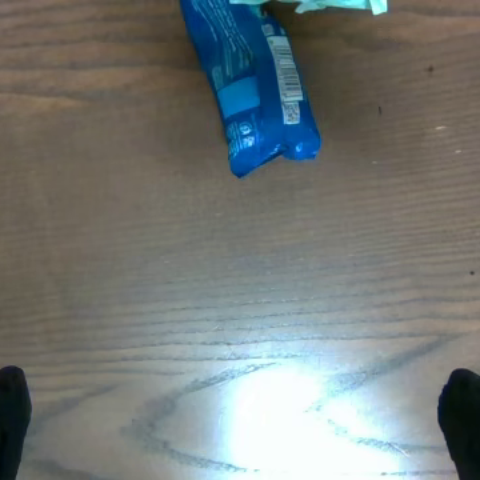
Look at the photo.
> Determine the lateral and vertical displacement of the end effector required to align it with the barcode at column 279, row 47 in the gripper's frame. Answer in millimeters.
Move 26 mm to the right and 63 mm up.
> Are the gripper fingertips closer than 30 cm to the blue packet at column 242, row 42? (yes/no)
Yes.
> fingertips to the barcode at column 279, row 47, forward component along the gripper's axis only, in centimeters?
Roughly 18.3 cm.
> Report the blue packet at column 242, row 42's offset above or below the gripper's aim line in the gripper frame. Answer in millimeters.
Move the gripper 66 mm up.
